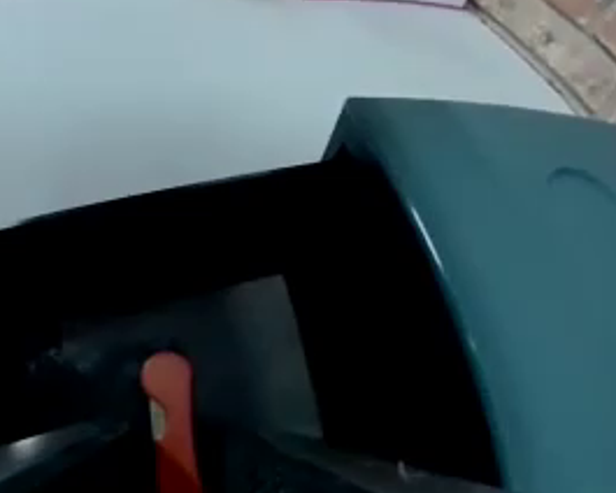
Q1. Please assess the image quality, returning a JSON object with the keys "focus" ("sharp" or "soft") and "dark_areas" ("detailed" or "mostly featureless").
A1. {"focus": "soft", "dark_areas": "mostly featureless"}

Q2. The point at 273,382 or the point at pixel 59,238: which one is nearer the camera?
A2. point at pixel 59,238

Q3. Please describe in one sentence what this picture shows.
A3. The picture is a close view of a teal object with a smooth surface beside a black area containing a rounded reddish-orange piece, set against a pale surface with a brownish patterned area in the upper right corner.

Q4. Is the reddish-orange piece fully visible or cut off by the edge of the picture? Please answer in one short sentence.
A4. It is cut off by the bottom edge of the picture.

